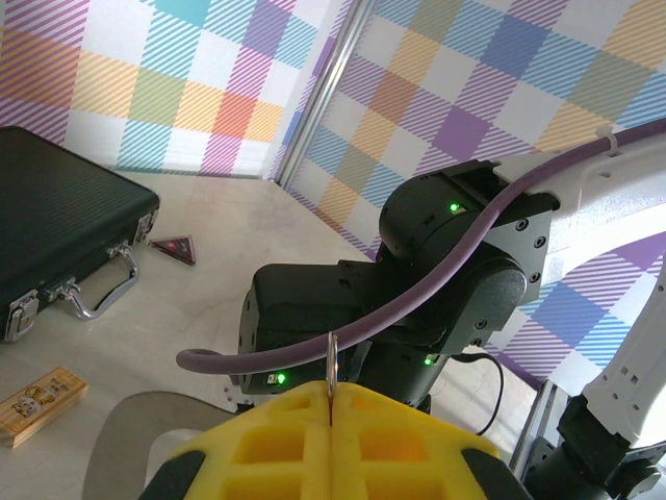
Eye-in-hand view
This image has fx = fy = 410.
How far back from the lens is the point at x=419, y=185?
It's roughly 9.0 inches from the lens.
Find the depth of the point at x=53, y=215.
It's 15.5 inches away.
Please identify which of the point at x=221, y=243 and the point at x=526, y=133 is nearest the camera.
It's the point at x=221, y=243.
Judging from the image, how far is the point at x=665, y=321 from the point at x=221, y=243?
It comes to 21.3 inches.
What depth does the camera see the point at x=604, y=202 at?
The depth is 7.8 inches.
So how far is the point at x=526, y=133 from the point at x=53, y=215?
They're about 29.3 inches apart.
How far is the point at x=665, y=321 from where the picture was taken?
That's 13.8 inches.
